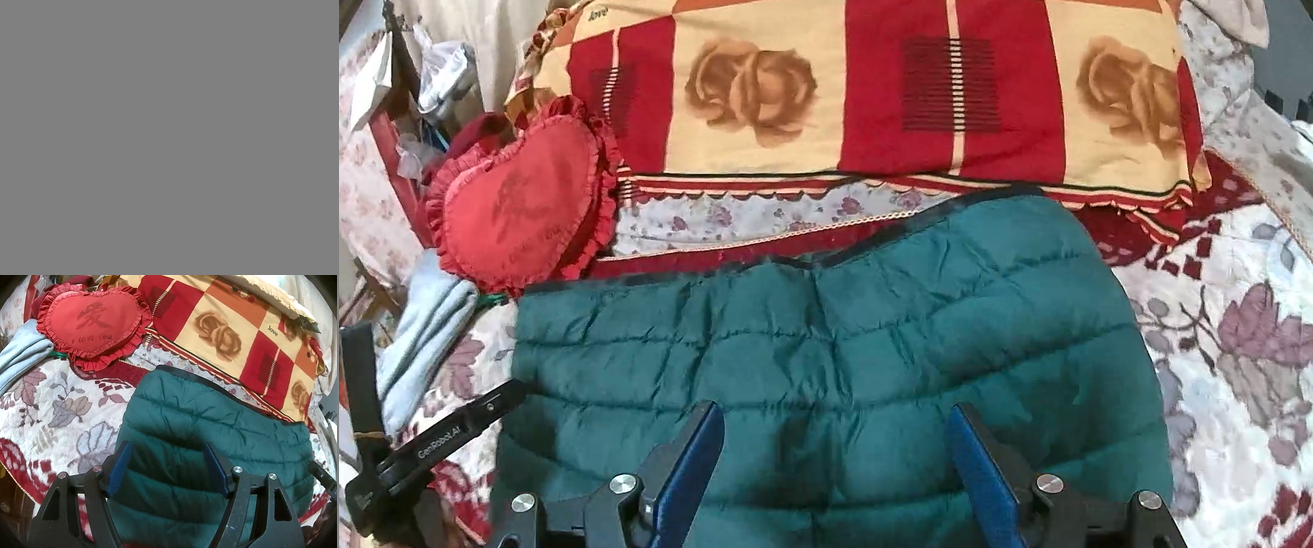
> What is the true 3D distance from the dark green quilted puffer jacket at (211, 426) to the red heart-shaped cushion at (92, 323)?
The distance from the dark green quilted puffer jacket at (211, 426) to the red heart-shaped cushion at (92, 323) is 44.0 centimeters.
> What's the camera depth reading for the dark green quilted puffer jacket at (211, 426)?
In this image, the depth of the dark green quilted puffer jacket at (211, 426) is roughly 15.2 centimeters.
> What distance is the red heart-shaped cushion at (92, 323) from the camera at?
The camera's distance to the red heart-shaped cushion at (92, 323) comes out to 29.1 centimeters.
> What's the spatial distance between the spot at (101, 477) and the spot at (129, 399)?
The straight-line distance between the spot at (101, 477) and the spot at (129, 399) is 26.5 centimeters.
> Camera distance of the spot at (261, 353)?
The spot at (261, 353) has a depth from the camera of 38.2 centimeters.
